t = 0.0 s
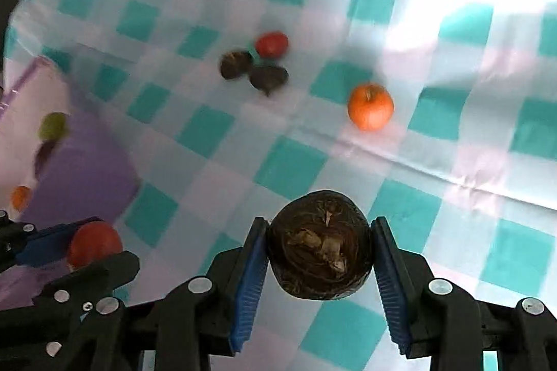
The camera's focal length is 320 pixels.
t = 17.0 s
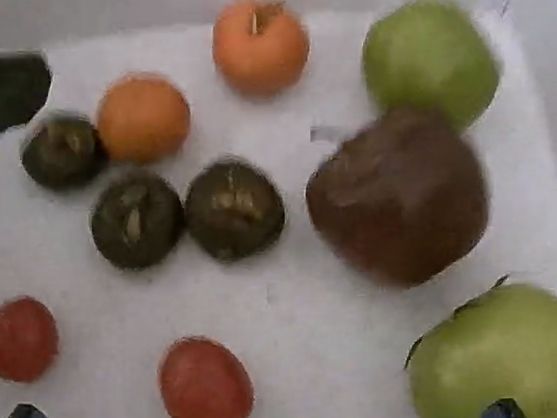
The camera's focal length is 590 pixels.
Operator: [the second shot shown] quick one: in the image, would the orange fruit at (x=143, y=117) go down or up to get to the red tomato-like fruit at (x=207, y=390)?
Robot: down
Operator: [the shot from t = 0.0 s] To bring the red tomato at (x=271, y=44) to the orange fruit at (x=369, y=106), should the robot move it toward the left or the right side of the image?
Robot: right
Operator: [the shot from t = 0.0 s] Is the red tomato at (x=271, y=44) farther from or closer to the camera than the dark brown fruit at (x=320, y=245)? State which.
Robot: farther
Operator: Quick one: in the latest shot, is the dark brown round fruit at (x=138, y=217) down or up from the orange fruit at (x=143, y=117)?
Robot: down
